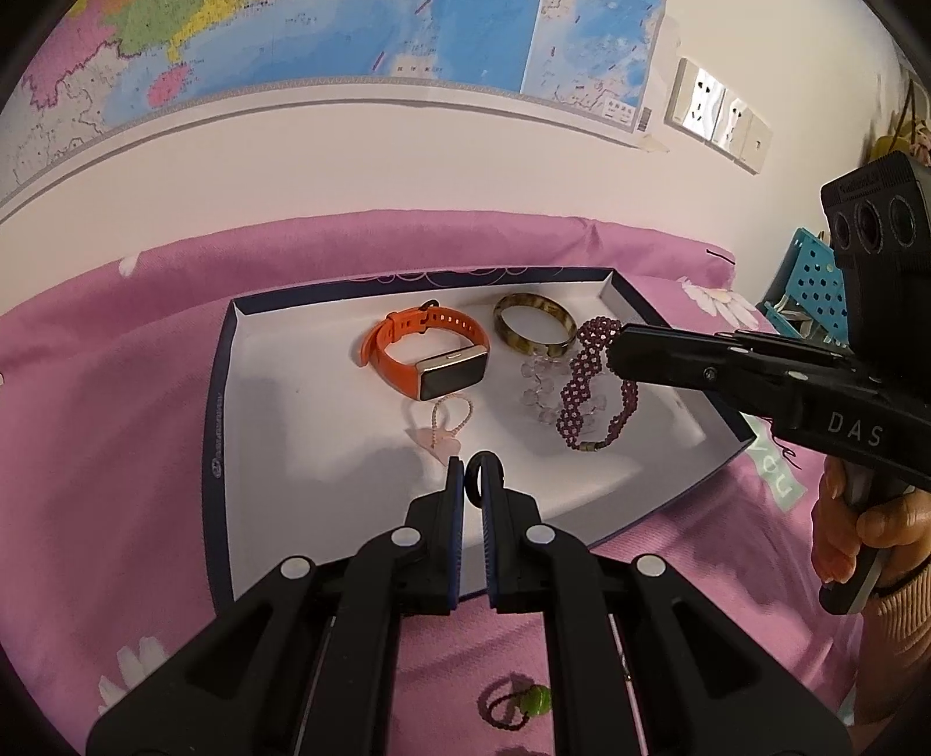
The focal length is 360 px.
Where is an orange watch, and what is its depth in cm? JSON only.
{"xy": [444, 374], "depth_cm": 18.4}
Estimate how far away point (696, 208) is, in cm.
37.7
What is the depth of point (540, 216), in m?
0.32
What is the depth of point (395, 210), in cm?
26.7
